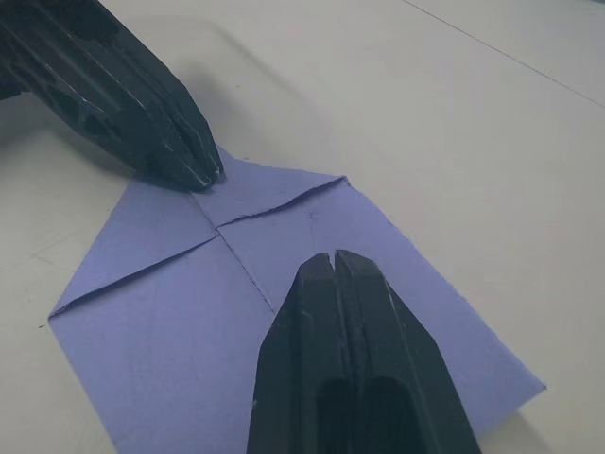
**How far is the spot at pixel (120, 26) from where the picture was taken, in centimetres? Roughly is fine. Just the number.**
11

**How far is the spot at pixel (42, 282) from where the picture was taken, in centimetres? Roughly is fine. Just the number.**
10

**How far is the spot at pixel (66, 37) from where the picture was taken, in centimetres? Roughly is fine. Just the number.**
10

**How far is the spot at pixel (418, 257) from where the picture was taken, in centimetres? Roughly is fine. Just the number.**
11

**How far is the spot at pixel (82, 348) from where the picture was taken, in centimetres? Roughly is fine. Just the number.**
9

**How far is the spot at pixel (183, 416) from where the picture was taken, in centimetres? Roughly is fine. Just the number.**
8

